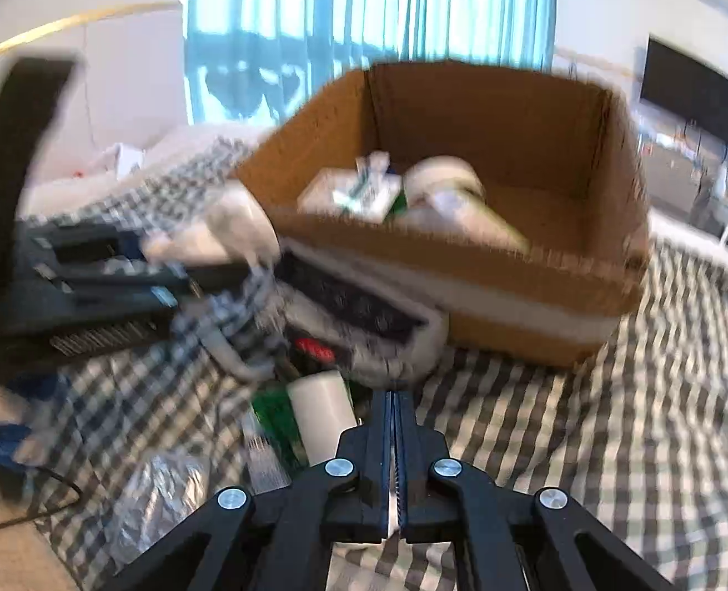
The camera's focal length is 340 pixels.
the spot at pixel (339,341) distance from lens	21 cm
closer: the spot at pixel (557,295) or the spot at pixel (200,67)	the spot at pixel (557,295)
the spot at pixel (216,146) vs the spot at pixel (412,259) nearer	the spot at pixel (412,259)
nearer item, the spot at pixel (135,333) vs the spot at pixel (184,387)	the spot at pixel (135,333)
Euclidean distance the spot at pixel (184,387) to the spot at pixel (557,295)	26 cm
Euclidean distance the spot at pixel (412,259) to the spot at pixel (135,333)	13 cm
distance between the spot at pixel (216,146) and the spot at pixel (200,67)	67 cm
